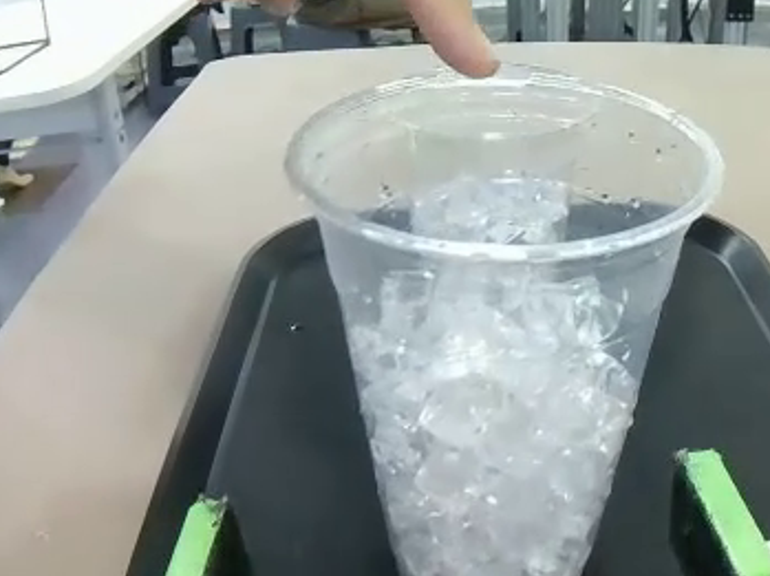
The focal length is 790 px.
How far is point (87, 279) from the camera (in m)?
0.408
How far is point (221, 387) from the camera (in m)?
0.318
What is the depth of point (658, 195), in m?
0.181
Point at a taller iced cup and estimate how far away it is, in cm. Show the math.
Pixel: (504, 215)
Opposite edges: (384, 504), (538, 71)
Size in the image = sqrt((538 - 384)^2 + (504 - 71)^2) = 460 px
Real size: about 11.8 cm
Distance from the camera = focal length * real size / size in the image = 790 * 11.8 / 460 = 20.3 cm
